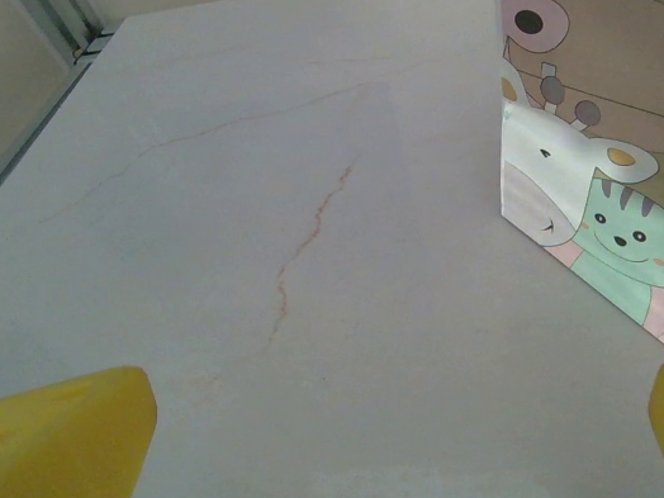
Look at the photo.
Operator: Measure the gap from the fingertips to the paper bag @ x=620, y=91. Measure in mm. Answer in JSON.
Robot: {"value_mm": 90}
